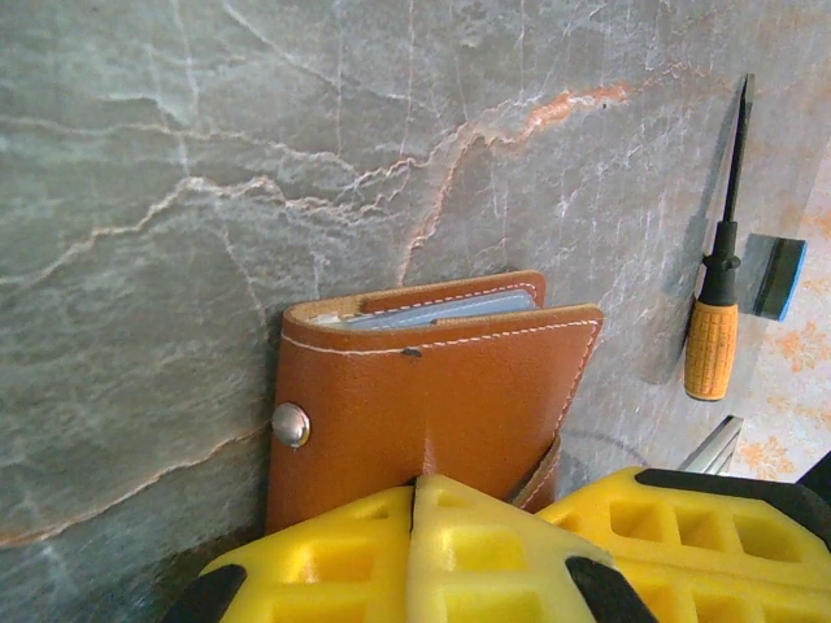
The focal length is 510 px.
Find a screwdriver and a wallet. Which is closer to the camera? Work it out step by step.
Screwdriver: pixel (714, 325), depth ≈ 25.8 cm
Wallet: pixel (457, 392), depth ≈ 9.4 cm
Comparison: 9.4 < 25.8
Answer: wallet
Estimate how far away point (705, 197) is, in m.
0.231
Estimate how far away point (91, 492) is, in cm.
6.2
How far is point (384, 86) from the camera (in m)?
0.079
